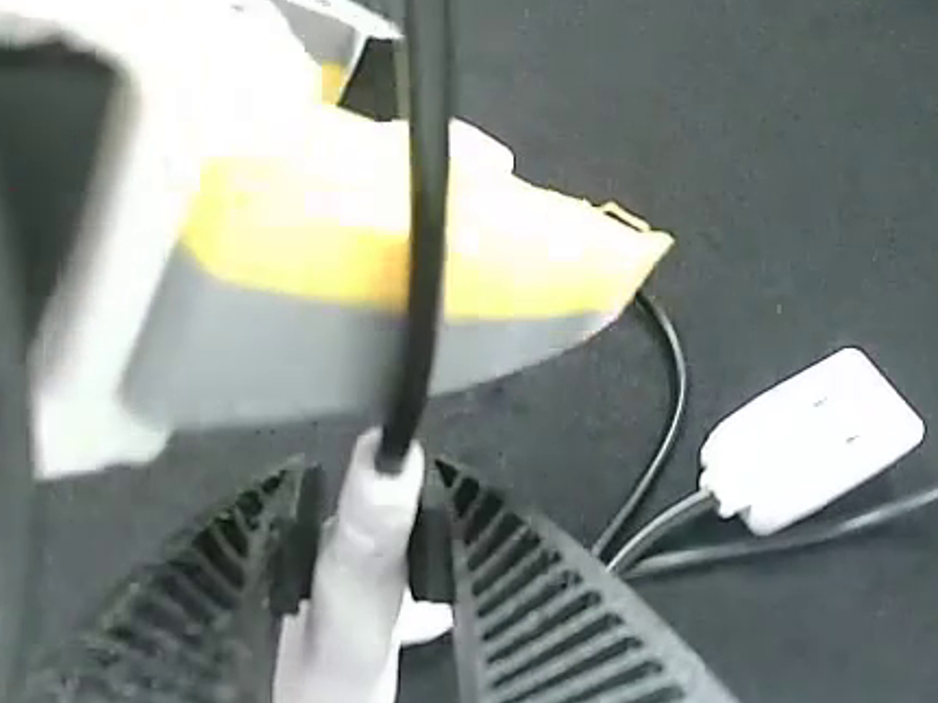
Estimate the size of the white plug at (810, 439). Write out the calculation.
Physical span ≈ 5.5 cm
Opposite edges: (715, 498), (893, 389)
Span in the image = sqrt((893 - 715)^2 + (498 - 389)^2) = 209 px
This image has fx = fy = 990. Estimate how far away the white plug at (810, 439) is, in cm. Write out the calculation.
Distance = focal length * physical span / span in the image = 990 * 5.5 / 209 = 26.1 cm
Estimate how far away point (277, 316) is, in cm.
7.3
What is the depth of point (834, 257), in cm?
30.1
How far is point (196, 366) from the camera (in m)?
0.07
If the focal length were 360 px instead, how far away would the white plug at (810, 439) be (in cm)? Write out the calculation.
Distance = focal length * physical span / span in the image = 360 * 5.5 / 209 = 9.5 cm
